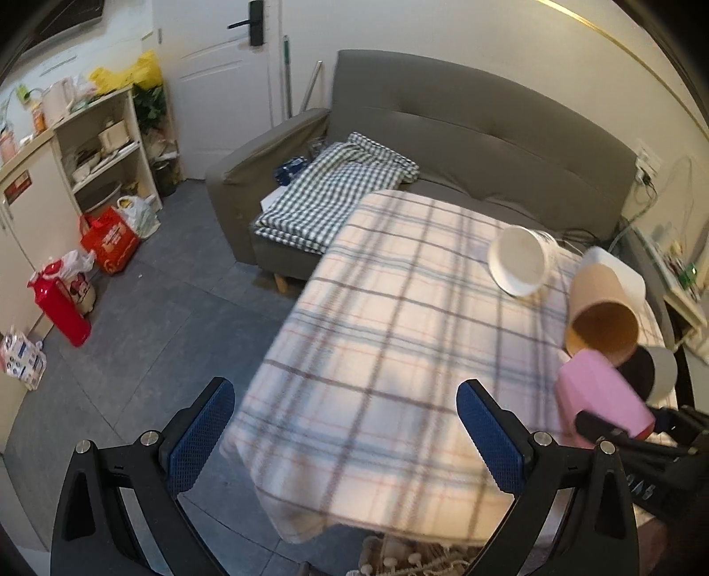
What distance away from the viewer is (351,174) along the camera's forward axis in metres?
0.70

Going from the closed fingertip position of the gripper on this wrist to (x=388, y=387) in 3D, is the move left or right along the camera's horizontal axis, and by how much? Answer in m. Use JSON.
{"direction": "right", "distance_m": 0.032}

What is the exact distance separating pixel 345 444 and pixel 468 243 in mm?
264

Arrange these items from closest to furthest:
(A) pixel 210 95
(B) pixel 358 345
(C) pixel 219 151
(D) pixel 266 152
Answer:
(B) pixel 358 345
(D) pixel 266 152
(A) pixel 210 95
(C) pixel 219 151

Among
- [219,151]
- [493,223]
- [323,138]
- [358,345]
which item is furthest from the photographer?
[219,151]

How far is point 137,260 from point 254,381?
1.25m

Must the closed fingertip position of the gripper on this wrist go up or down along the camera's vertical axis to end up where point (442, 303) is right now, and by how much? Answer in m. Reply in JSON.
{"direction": "up", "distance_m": 0.035}

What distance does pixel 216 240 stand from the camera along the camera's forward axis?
3.548 ft

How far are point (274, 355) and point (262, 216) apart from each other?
19.96 inches

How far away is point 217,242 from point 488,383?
1154 millimetres

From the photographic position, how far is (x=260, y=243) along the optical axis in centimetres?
69.3

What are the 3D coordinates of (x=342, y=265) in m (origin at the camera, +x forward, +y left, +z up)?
(0.264, 0.002, 0.038)

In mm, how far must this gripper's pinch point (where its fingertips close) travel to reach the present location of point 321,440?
65

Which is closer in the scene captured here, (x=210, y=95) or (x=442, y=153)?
(x=442, y=153)

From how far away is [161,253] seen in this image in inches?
40.89

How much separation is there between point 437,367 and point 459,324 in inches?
1.99

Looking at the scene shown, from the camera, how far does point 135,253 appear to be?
103.5 centimetres

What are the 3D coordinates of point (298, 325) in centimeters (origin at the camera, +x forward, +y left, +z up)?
(21.8, 3.8, -1.7)

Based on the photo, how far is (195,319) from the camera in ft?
2.69

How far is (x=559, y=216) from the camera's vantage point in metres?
0.70

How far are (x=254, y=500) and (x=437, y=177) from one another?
109.5 centimetres

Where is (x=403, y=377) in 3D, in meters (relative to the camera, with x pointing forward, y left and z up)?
(0.193, -0.043, -0.054)

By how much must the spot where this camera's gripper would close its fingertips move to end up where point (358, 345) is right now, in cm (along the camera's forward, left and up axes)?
(8.0, -1.1, 0.3)

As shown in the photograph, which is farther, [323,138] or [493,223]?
[323,138]

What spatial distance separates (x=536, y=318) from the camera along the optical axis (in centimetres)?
23.4

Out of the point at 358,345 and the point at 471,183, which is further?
the point at 471,183

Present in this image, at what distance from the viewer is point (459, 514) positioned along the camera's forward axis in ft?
0.42
